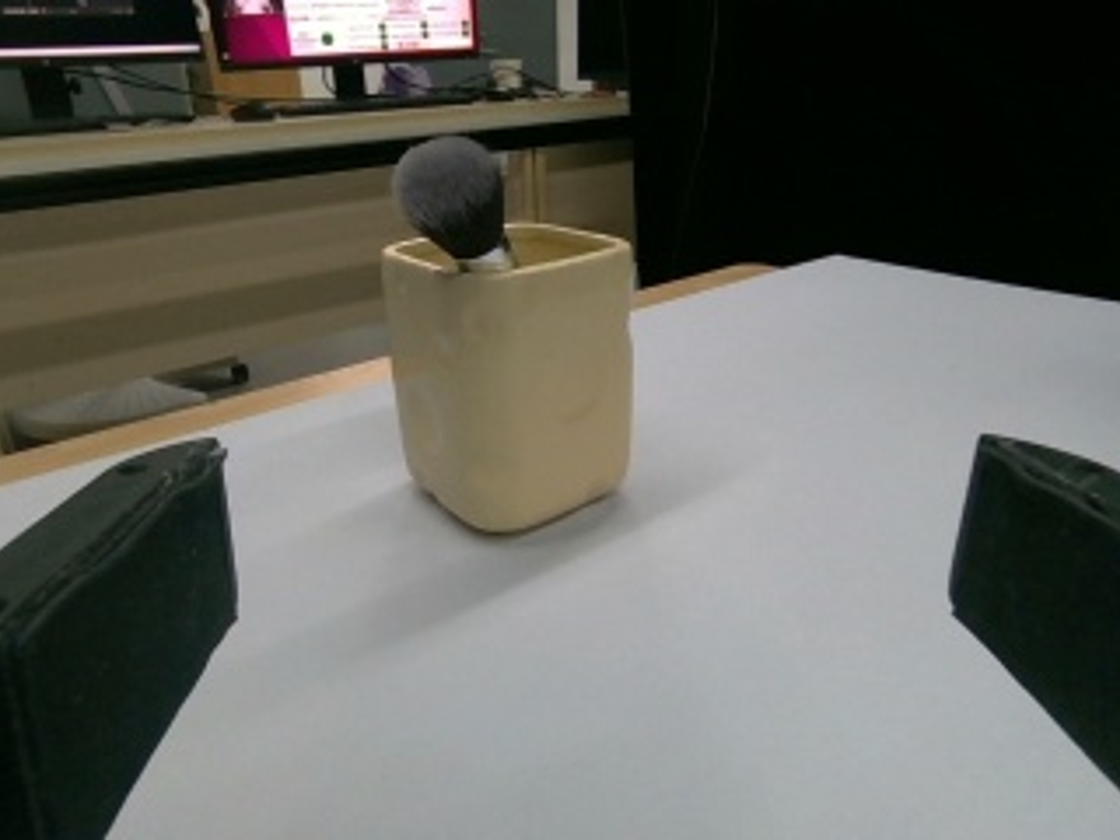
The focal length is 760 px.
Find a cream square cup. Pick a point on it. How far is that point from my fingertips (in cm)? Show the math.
Where the fingertips would meet: pixel (573, 470), depth: about 11.4 cm
Cream square cup: pixel (512, 376), depth: about 28.1 cm
Forward = object depth - fingertip depth = 28.1 - 11.4 = 16.7 cm
Right of the fingertips: about -0.8 cm
Down from the fingertips: about -2.4 cm
Distance = sqrt(forward^2 + right^2 + down^2) = sqrt(16.7^2 + (-0.8)^2 + (-2.4)^2) = 16.9 cm
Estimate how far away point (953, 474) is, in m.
0.343
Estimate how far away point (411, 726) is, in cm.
22.6
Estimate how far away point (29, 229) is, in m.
1.239
